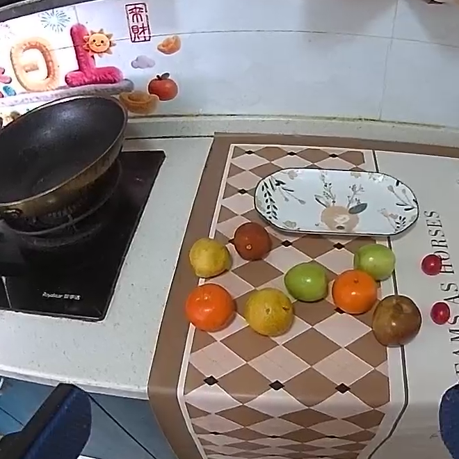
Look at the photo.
Prompt: To slide the dark red fruit near (252, 240) horizontally in the image until it touches the brownish-red apple, which way does the dark red fruit near (252, 240) move, right or left?
Response: Right.

Prompt: If the orange tangerine near (210, 307) and the brownish-red apple were packed into a tray keeping their left-to-right order from the photo, which end would the brownish-red apple go in, right or left?
Response: Right.

